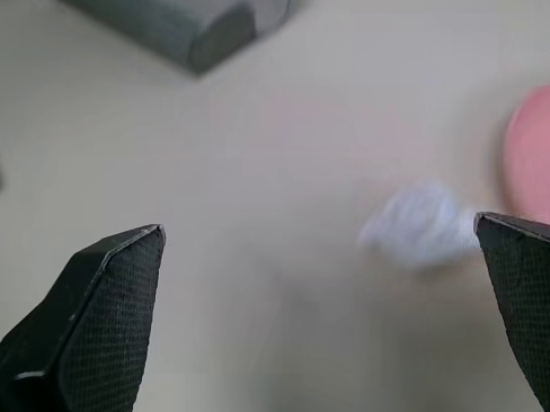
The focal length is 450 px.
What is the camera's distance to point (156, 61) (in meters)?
0.283

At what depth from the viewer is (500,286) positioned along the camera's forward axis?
8.9 centimetres

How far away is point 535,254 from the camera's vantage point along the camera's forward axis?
77 millimetres

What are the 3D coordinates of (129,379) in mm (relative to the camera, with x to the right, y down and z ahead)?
(-25, 30, 76)

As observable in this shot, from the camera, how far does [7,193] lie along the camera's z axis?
0.699 feet

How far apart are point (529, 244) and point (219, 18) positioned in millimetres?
233

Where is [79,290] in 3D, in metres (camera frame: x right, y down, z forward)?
(-0.029, 0.013, 0.066)

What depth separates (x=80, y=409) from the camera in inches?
2.37

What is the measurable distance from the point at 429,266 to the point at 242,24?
19.3 centimetres

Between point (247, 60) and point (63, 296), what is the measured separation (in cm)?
24.4

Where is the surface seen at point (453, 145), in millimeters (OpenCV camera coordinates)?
(94, -32, 234)

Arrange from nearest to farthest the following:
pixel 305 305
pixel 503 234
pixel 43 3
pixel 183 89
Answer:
pixel 503 234, pixel 305 305, pixel 183 89, pixel 43 3

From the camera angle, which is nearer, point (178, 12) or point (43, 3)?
point (178, 12)

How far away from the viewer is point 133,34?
0.291 metres

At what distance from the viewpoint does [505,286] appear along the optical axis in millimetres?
87

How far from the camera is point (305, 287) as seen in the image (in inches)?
7.10

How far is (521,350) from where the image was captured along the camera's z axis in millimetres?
81

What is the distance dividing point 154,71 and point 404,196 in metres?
0.177

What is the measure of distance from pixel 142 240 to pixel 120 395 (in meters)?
0.029

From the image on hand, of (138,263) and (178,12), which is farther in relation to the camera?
(178,12)

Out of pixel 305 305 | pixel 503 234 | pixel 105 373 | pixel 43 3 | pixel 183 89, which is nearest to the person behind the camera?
pixel 105 373

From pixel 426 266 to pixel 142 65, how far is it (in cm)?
20.7

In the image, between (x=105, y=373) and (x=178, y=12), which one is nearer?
(x=105, y=373)
